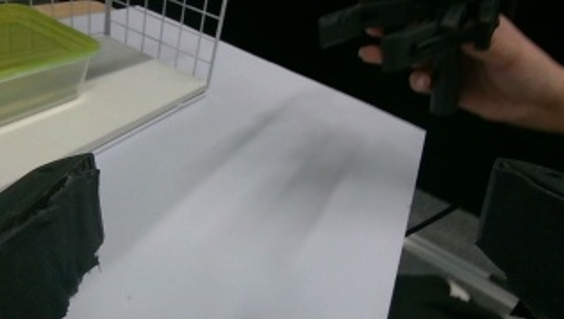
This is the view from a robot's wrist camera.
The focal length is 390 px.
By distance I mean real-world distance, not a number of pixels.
Now find how far the spot at 129,282 is from the spot at 229,202.
10.6 centimeters.
Between the spot at 109,177 and the spot at 240,145, what's the distance?
13.4 centimeters.
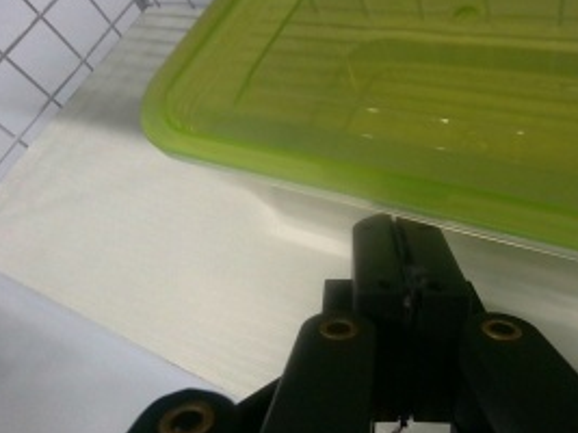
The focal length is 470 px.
Now find how far the spot at 221,92 is from the spot at 74,293.
9.6 centimeters.
Between the spot at 92,265 and the spot at 198,198, what's the distance?
4.5 centimeters.
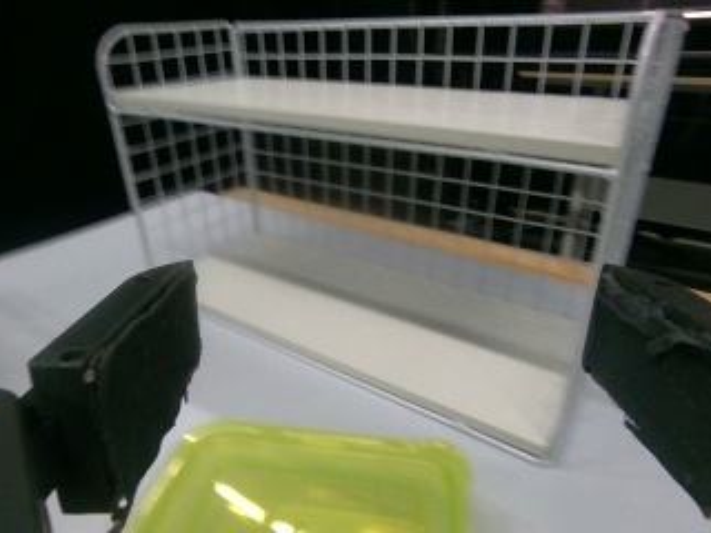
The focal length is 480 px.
Now find how far the spot at 489,385 is from the spot at 365,249.
25.9 centimeters.
Between the spot at 87,134 and the spot at 376,294, what's the distance?
63.3 centimeters.
